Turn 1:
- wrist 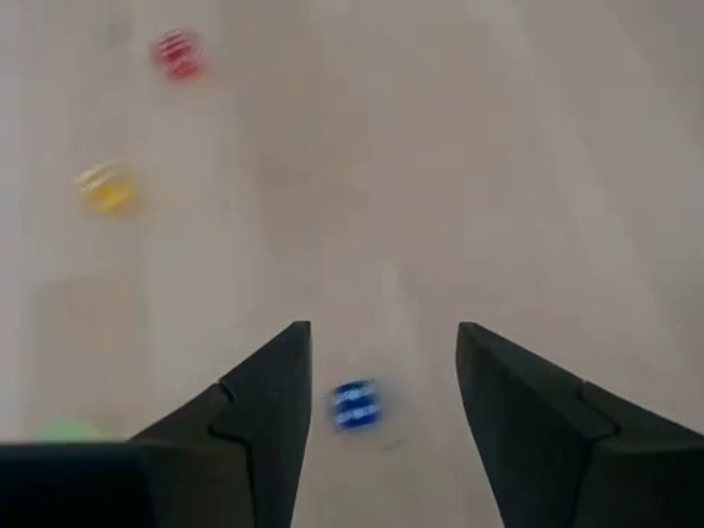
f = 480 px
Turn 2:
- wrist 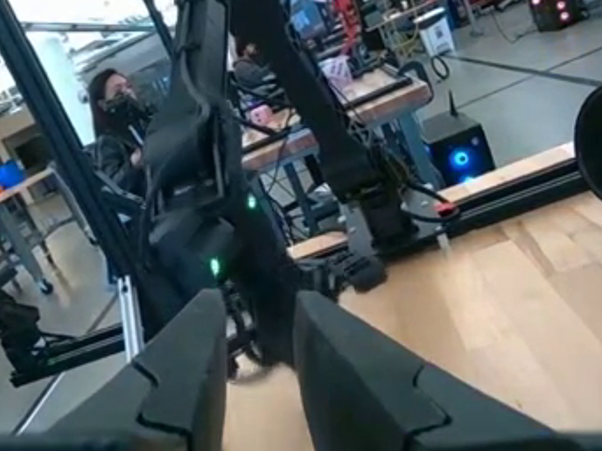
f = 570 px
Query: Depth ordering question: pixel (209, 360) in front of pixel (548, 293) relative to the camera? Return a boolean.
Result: true
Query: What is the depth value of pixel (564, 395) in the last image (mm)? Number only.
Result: 440
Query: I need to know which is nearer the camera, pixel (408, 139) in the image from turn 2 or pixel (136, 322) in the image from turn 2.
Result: pixel (136, 322) in the image from turn 2
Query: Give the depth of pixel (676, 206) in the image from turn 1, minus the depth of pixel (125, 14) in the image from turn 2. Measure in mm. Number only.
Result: -4728
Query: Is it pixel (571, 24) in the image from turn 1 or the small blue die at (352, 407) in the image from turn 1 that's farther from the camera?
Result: pixel (571, 24) in the image from turn 1
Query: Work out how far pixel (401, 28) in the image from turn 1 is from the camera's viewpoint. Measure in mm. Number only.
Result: 226
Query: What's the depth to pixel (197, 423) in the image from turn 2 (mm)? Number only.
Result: 61
